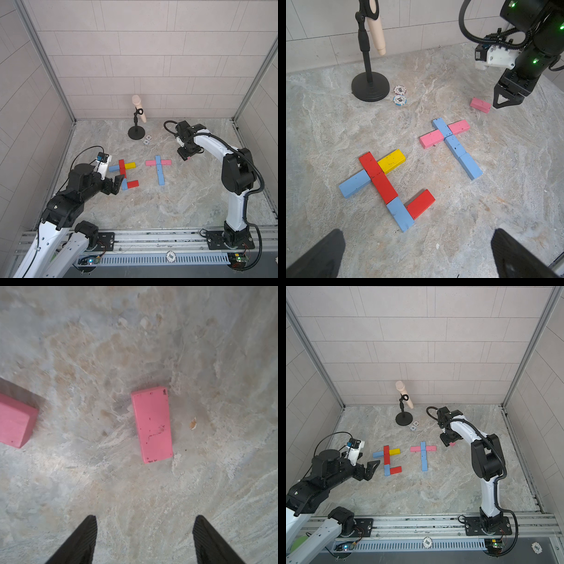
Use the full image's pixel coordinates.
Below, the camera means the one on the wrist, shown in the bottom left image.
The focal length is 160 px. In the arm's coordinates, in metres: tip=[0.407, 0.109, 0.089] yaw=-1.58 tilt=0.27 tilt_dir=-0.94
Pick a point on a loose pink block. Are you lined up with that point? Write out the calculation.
Loose pink block: pixel (152, 425)
Going straight down, the gripper lands at: (129, 464)
Gap right in the image: about 0.018 m
Gap up in the image: about 0.042 m
Image right, in the arm's axes = (cos(yaw), sin(yaw)) = (cos(-1.58), sin(-1.58)) = (-0.009, -1.000)
Image up, in the arm's axes = (-sin(yaw), cos(yaw)) = (1.000, -0.009)
Move = gap right * image right + gap up * image up = 0.018 * (-0.009, -1.000) + 0.042 * (1.000, -0.009) = (0.042, -0.018) m
New position = tip + move = (0.407, 0.109) + (0.042, -0.018) = (0.449, 0.091) m
Length of the move = sqrt(0.042^2 + (-0.018)^2) = 0.046 m
Lined up (within 0.02 m)? 0.046 >= 0.02, so no
